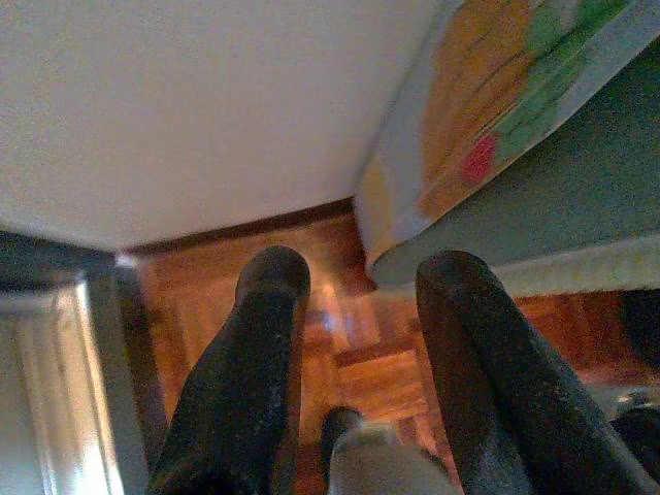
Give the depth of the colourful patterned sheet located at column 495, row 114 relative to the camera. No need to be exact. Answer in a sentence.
It's 19 cm away.

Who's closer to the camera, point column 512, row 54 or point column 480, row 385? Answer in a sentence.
Point column 480, row 385 sits closer.

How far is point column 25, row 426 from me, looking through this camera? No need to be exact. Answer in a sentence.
It's about 46 cm away.

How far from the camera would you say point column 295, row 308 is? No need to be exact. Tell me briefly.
Around 8 cm.

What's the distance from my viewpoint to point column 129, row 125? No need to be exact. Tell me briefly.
Maybe 26 cm.

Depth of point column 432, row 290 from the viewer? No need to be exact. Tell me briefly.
9 cm, roughly.

